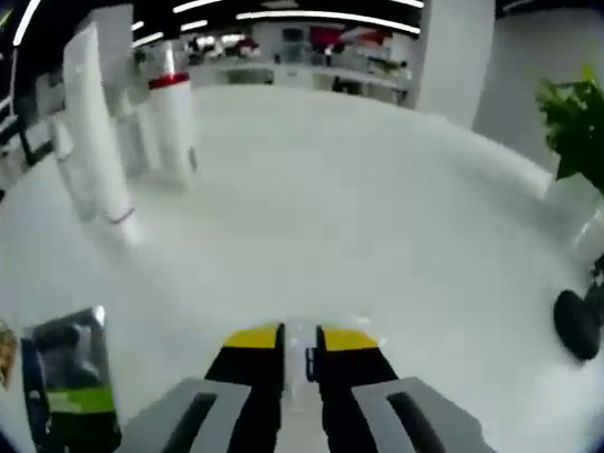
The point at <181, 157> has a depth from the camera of 9.1 inches.
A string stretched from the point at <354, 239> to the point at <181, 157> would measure 8.0 inches.
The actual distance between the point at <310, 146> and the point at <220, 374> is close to 13.5 inches.
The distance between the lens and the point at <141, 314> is 5.2 inches.
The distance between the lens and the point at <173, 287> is 6.0 inches.
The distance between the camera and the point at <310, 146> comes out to 14.0 inches.
